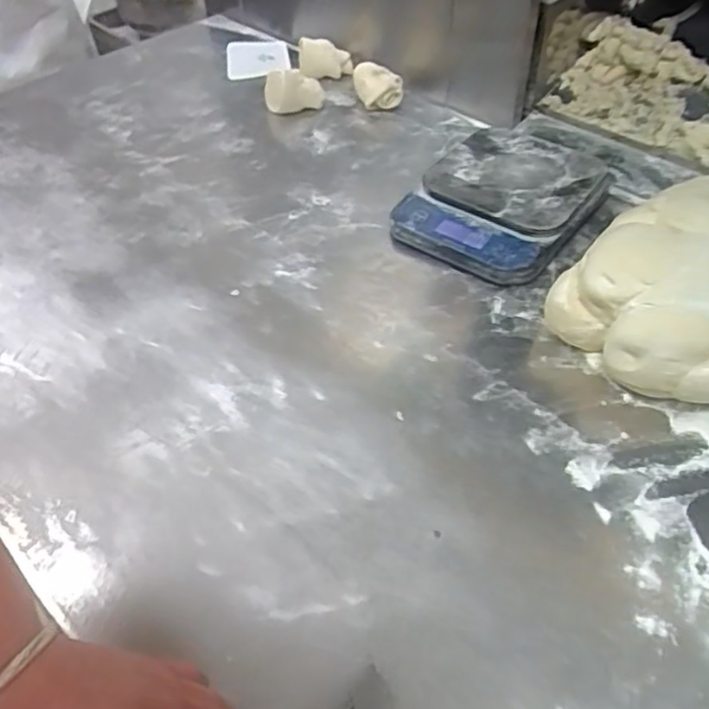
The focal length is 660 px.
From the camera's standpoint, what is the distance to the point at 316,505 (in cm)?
44.7

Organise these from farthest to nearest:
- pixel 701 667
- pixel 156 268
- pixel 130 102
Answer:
pixel 130 102 > pixel 156 268 > pixel 701 667

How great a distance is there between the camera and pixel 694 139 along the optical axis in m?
0.701

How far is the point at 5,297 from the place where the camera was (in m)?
0.610

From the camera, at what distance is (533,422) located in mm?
491

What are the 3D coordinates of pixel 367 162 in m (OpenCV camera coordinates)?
(0.015, -0.216, 0.743)

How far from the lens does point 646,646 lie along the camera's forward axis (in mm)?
377

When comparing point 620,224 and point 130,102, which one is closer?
point 620,224

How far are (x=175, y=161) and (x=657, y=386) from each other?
56.0 centimetres

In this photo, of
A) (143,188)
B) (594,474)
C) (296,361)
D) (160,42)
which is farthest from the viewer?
(160,42)

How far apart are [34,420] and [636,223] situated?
19.96 inches

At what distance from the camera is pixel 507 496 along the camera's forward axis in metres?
0.450

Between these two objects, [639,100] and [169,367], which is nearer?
[169,367]

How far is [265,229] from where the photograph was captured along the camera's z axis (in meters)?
0.661

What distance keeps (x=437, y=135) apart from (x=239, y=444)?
47.7cm

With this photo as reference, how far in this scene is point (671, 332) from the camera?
470mm

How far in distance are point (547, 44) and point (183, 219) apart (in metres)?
0.478

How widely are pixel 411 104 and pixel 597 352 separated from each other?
451mm

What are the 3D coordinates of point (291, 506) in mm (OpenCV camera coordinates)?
(-43, 103, 447)

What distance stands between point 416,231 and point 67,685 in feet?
1.535

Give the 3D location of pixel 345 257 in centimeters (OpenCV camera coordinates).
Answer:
(-0.9, -9.3, 62.8)

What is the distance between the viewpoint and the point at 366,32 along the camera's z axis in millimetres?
1094
